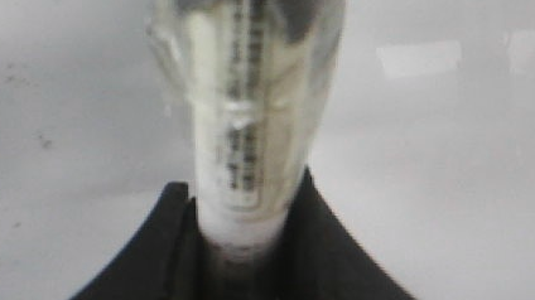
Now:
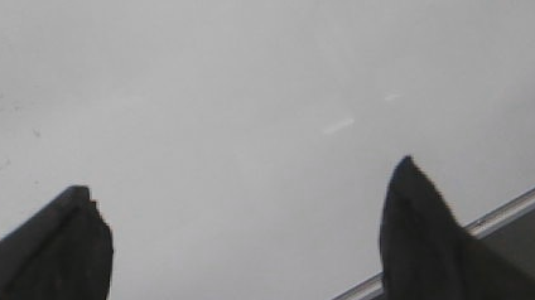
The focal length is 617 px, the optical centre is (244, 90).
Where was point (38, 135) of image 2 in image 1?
[51, 146]
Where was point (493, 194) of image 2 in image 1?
out of view
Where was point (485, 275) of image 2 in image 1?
on the gripper
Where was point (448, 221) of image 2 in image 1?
on the gripper
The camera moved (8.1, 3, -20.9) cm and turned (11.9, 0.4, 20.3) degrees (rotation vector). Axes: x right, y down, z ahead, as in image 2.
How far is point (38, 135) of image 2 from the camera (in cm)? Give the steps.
Match in image 1: (51, 146)
Lens distortion: small
Without the rotation = (51, 146) rotated by (-11.9, -0.4, -20.3) degrees = (92, 347)
Disparity in y = 347 - 135 = 212 px
Pixels from centre = 347 - 90 = 257 px
Depth = (focal length * move down - pixels from centre * move ahead) / disparity = (617 * 3 - 257 * (-20.9)) / 212 = (1851 - (-5371.3)) / 212 = 7222.3 / 212 = 34.1 cm
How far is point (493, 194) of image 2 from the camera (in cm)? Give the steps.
Match in image 1: out of view, so can't triangulate
Depth by eye ≈ 45.8 cm
